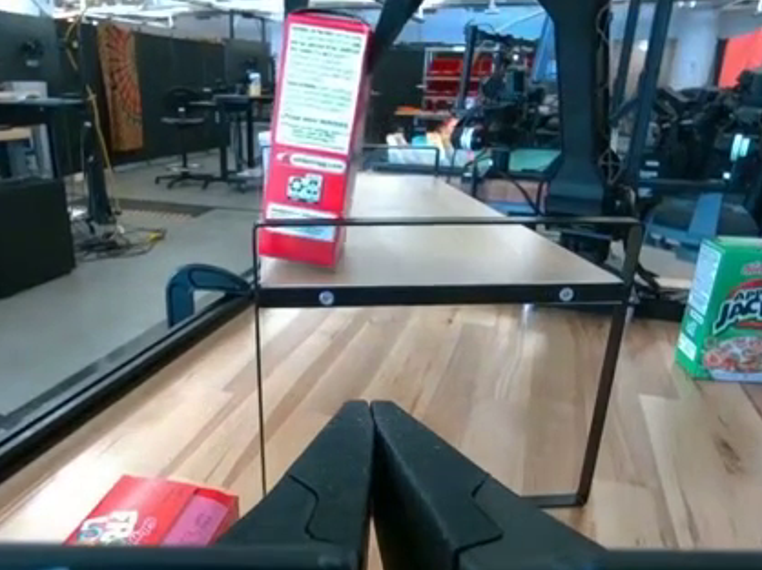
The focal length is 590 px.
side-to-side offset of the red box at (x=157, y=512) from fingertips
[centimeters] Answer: 5.9 cm to the left
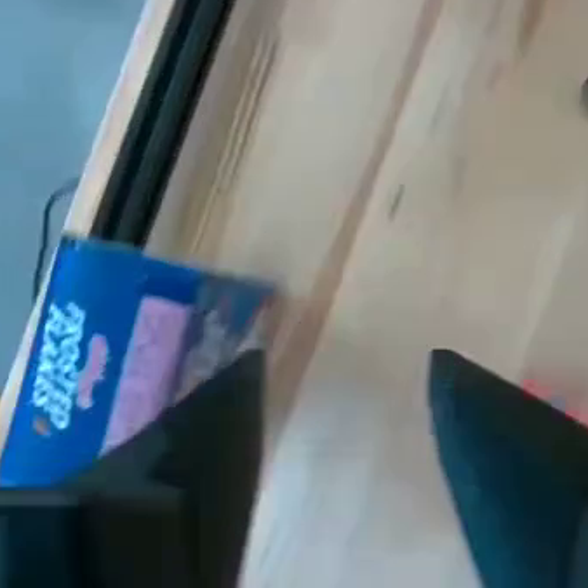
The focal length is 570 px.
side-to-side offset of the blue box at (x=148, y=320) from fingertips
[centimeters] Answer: 5.0 cm to the left
